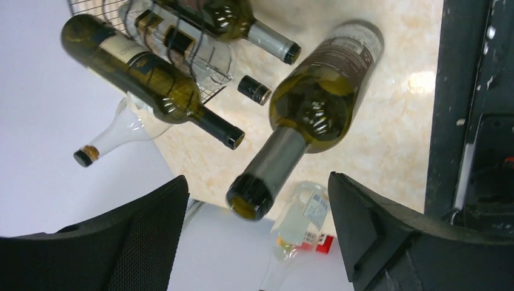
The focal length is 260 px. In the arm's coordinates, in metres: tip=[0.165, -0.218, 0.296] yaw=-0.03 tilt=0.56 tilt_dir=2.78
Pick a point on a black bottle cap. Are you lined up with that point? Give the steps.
Black bottle cap: pixel (250, 201)
Spot straight below the gripper: (312, 116)
Gap right in the picture ≈ -0.002 m
Gap up in the picture ≈ -0.011 m
Picture right, in the arm's axes = (cos(yaw), sin(yaw)) = (cos(-0.03), sin(-0.03)) = (1.000, -0.030)
Picture up, in the arm's axes = (-sin(yaw), cos(yaw)) = (0.030, 1.000)
Move = gap right · picture right + gap up · picture up = -0.002 · (1.000, -0.030) + (-0.011) · (0.030, 1.000) = (-0.002, -0.011) m
Target = tip + move = (0.165, -0.218) + (-0.002, -0.011) = (0.163, -0.229) m
Length of the move = √((-0.002)² + (-0.011)²) = 0.011 m
Lined up (within 0.02 m)? 0.011 < 0.02, so yes
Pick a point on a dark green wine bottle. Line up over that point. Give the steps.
Dark green wine bottle: pixel (225, 16)
Spot straight below the gripper: (312, 116)
Gap right in the picture ≈ -0.177 m
Gap up in the picture ≈ 0.023 m
Picture right, in the arm's axes = (cos(yaw), sin(yaw)) = (cos(-0.03), sin(-0.03)) = (1.000, -0.030)
Picture up, in the arm's axes = (-sin(yaw), cos(yaw)) = (0.030, 1.000)
Move = gap right · picture right + gap up · picture up = -0.177 · (1.000, -0.030) + 0.023 · (0.030, 1.000) = (-0.176, 0.028) m
Target = tip + move = (0.165, -0.218) + (-0.176, 0.028) = (-0.011, -0.190) m
Length of the move = √((-0.176)² + 0.028²) = 0.178 m
Already lined up (within 0.02 m)? 0.178 ≥ 0.02, so no
